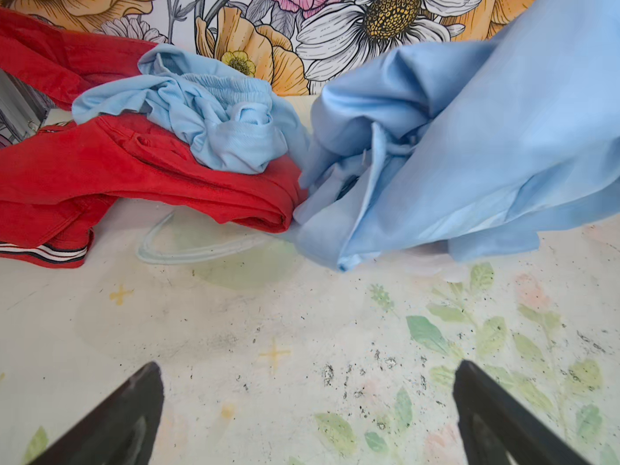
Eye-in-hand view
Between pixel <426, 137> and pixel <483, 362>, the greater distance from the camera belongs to pixel <483, 362>.
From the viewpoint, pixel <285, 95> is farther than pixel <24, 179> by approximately 32.6 cm.
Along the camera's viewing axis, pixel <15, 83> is 44.4 cm out.
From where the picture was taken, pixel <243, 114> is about 33.1 cm away.
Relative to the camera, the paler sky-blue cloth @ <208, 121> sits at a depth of 31.5 cm.
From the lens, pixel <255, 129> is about 30.1 cm away.
